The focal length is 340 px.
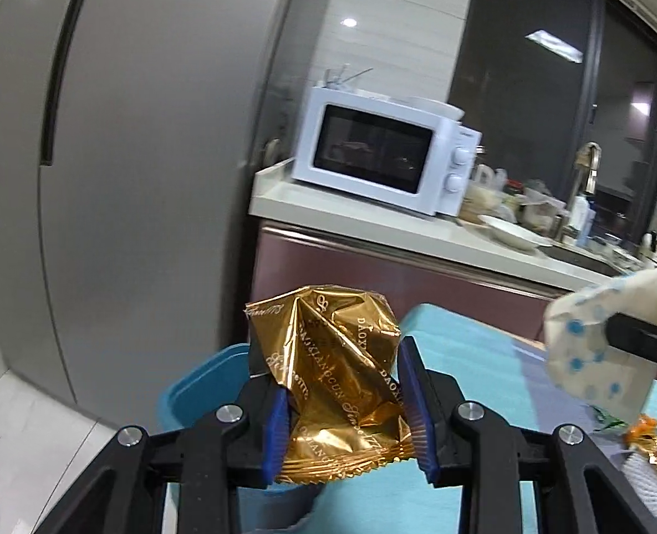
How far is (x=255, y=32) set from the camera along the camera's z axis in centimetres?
48.9

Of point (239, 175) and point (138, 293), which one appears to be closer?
point (239, 175)

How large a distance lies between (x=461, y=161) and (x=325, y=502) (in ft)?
2.76

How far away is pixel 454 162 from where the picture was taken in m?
0.83

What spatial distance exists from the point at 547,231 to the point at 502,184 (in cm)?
26.7

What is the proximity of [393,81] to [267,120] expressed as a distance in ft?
2.14

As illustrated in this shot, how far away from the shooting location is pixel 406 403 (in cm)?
10.1

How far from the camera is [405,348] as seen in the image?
0.12 meters

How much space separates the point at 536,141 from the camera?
123.8cm

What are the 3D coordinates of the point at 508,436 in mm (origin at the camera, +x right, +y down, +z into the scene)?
(42, 41, 66)

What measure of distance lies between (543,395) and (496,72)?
1321mm

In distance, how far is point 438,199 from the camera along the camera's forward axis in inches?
34.46

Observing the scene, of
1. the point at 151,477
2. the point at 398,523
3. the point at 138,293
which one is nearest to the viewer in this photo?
the point at 151,477

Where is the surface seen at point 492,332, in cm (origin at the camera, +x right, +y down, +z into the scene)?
(27.7, 11.2, 52.5)

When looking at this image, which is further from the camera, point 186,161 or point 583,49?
point 583,49

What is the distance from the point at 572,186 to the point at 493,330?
1.05 meters

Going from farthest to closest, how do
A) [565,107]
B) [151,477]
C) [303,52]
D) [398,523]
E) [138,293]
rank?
[565,107], [303,52], [138,293], [398,523], [151,477]

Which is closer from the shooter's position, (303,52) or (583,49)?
(303,52)

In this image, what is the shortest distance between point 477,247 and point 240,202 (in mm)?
515

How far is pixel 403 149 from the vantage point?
796 millimetres

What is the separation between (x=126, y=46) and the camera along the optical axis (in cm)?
48.9

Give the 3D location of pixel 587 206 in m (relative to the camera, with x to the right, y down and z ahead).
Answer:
(1.088, -0.254, 1.123)

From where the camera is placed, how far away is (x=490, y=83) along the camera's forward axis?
3.812 feet
